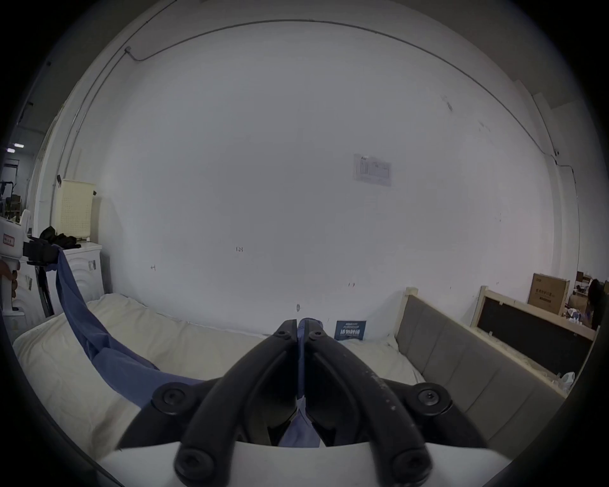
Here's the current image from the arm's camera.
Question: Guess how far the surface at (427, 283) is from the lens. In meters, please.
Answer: around 0.93 meters

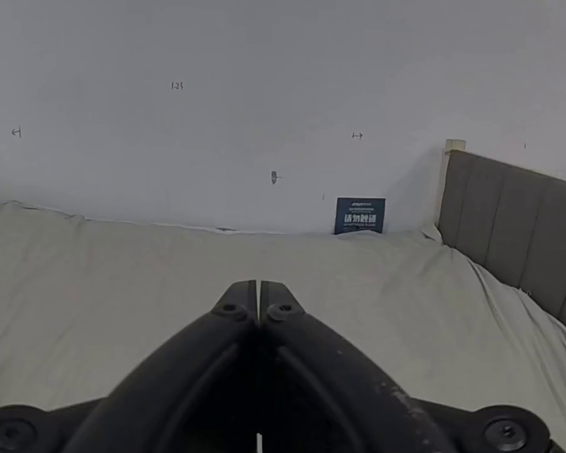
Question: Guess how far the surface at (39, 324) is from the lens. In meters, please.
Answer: around 0.55 meters

